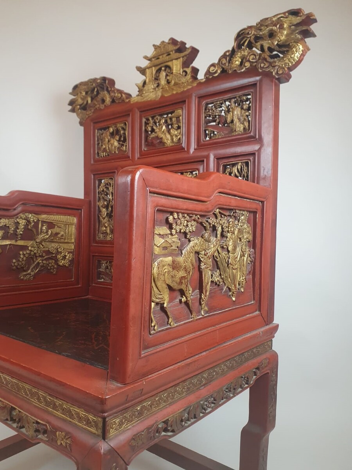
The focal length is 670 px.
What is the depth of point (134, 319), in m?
0.95
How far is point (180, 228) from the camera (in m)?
1.03
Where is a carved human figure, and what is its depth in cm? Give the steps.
Location: (206, 266)
Edges: (202, 315), (209, 232)
Span in the image = √((209 − 202)² + (315 − 232)²) = 83 px
Real span ≈ 13.6 cm
Distance from the camera = focal length × real span ÷ span in the image = 670 × 13.6 ÷ 83 = 109.8 cm
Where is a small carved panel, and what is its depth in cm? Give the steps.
Location: (200, 264)
Edges: (151, 331), (239, 210)
Span in the image = √((239 − 151)² + (331 − 210)²) = 150 px
Real span ≈ 24.3 cm
Distance from the camera = focal length × real span ÷ span in the image = 670 × 24.3 ÷ 150 = 108.5 cm
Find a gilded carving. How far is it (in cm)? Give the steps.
Location: (181, 391)
Edges: (106, 430), (271, 343)
Span in the image = √((271 − 106)² + (430 − 343)²) = 187 px
Real span ≈ 29.1 cm
Distance from the camera = focal length × real span ÷ span in the image = 670 × 29.1 ÷ 187 = 104.3 cm
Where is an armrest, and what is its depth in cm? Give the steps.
Location: (187, 266)
Edges: (141, 377), (218, 174)
Span in the image = √((218 − 141)² + (377 − 174)²) = 217 px
Real span ≈ 33.7 cm
Distance from the camera = focal length × real span ÷ span in the image = 670 × 33.7 ÷ 217 = 104.1 cm
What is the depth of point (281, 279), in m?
1.91
